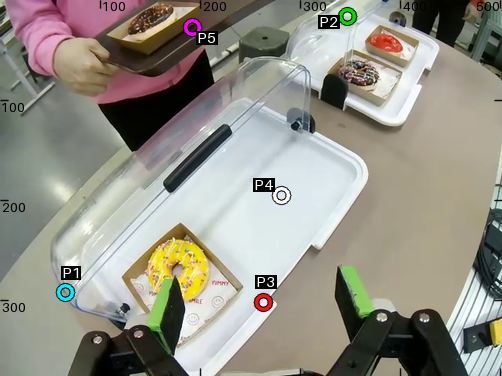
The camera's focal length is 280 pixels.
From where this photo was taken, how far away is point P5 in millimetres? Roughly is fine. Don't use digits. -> Four hundred sixteen millimetres.
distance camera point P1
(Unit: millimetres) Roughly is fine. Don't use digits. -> Two hundred forty-two millimetres.
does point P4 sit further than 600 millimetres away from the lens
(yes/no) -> No.
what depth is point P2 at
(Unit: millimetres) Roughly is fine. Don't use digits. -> Four hundred forty-four millimetres.
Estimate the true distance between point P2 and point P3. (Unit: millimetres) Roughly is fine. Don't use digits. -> Five hundred nineteen millimetres.
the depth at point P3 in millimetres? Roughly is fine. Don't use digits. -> Three hundred seventy-five millimetres.
